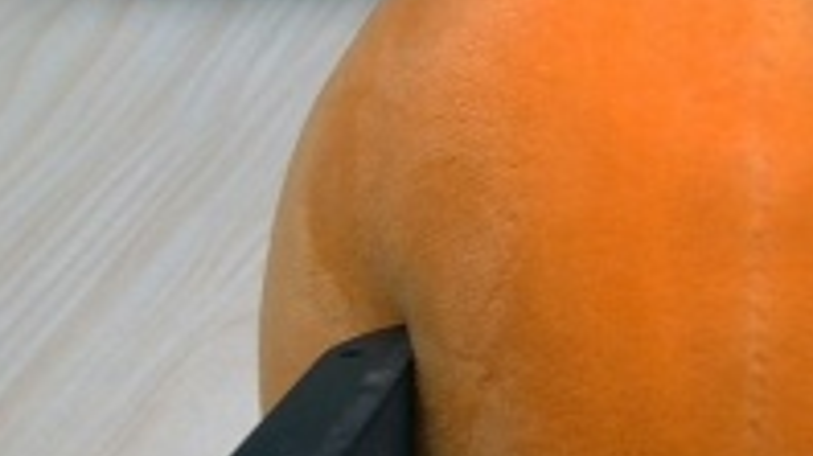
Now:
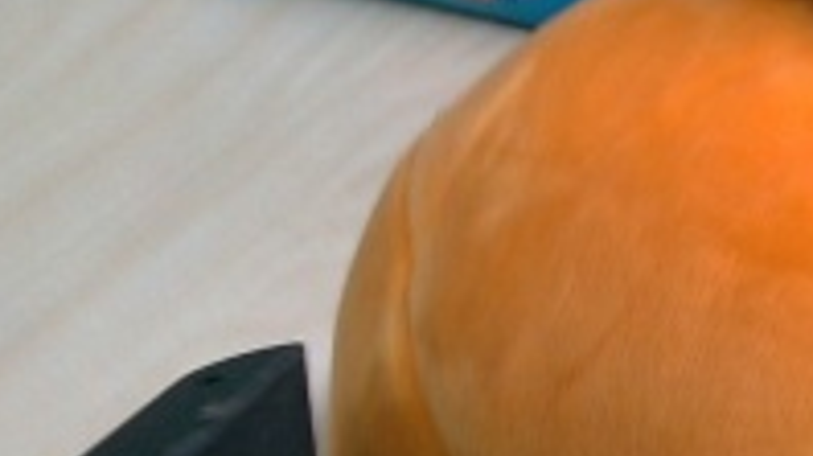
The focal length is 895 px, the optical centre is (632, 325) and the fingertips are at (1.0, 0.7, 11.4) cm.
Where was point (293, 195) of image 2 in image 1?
[265, 186]
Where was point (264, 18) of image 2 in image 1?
[212, 28]
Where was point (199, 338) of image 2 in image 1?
[196, 336]
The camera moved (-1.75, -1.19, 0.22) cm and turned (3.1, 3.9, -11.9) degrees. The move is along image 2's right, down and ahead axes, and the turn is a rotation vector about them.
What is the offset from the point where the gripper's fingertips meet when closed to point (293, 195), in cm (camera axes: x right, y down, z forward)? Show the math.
In image 1: (265, 186)
Lens distortion: small
With the camera's turn undone = (265, 186) rotated by (-3.1, -3.9, 11.9) degrees = (229, 151)
Parallax in x = 229 - 293 = -64 px
Pixels from centre = 229 - 632 = -403 px
Depth = (focal length · move right - pixels from centre · move ahead) / parallax = (895 · (-1.75) - (-403) · 0.22) / (-64) = (-1566.25 - (-88.66)) / (-64) = -1477.59 / (-64) = 23.1 cm
Right of the camera = (x - centre x) · depth / focal length = (293 - 632) · 23.1 / 895 = -8.7 cm
Down from the camera = (y - centre y) · depth / focal length = (195 - 325) · 23.1 / 895 = -3.4 cm
Offset = (right, down, depth) - fingertips = (-8.7, -3.4, 23.1) - (1.0, 0.7, 11.4) = (-9.7, -4.1, 11.7) cm
Is that point where the fingertips would close? no
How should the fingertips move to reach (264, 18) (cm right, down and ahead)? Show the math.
In image 1: (212, 28)
Lens distortion: small
With the camera's turn undone = (212, 28) rotated by (-3.1, -3.9, 11.9) degrees = (212, -15)
Parallax in x = 212 - 264 = -52 px
Pixels from centre = 212 - 632 = -420 px
Depth = (focal length · move right - pixels from centre · move ahead) / parallax = (895 · (-1.75) - (-420) · 0.22) / (-52) = (-1566.25 - (-92.4)) / (-52) = -1473.85 / (-52) = 28.3 cm
Right of the camera = (x - centre x) · depth / focal length = (264 - 632) · 28.3 / 895 = -11.6 cm
Down from the camera = (y - centre y) · depth / focal length = (18 - 325) · 28.3 / 895 = -9.7 cm
Offset = (right, down, depth) - fingertips = (-11.6, -9.7, 28.3) - (1.0, 0.7, 11.4) = (-12.6, -10.4, 16.9) cm
Is that point where the fingertips would close? no
